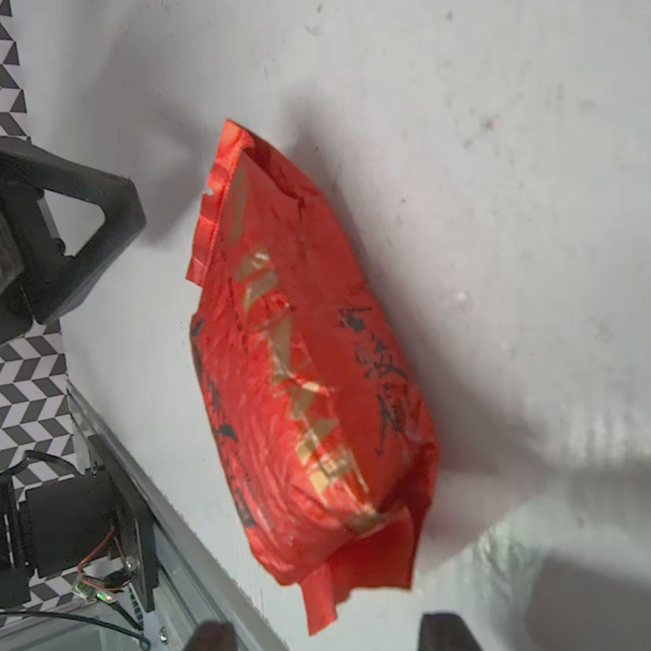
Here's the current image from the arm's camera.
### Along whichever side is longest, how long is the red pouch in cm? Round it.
8 centimetres

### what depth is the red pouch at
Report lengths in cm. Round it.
9 centimetres

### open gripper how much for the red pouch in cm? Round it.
4 centimetres

